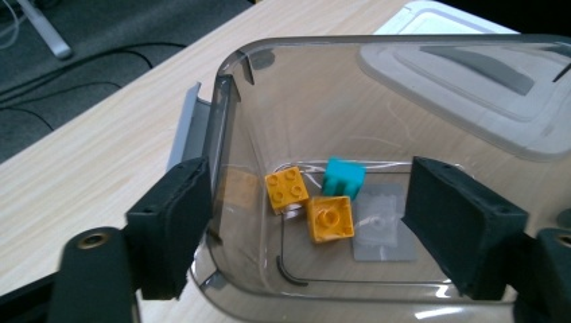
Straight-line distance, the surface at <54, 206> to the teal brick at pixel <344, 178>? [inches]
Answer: 10.7 in.
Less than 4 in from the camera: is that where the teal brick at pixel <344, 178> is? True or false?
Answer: False.
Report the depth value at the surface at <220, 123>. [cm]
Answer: 16.3 cm.
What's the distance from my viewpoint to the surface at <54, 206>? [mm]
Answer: 276 mm.
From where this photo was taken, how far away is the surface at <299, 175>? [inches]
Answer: 10.1 in.
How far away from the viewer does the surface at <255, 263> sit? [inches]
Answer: 8.9 in.
